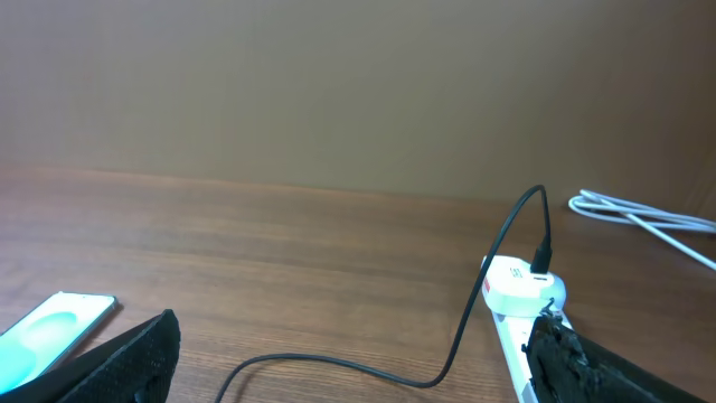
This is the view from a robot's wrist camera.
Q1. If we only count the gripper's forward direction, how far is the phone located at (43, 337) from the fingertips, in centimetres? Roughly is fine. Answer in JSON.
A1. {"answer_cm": 16}

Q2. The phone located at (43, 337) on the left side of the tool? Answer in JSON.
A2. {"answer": true}

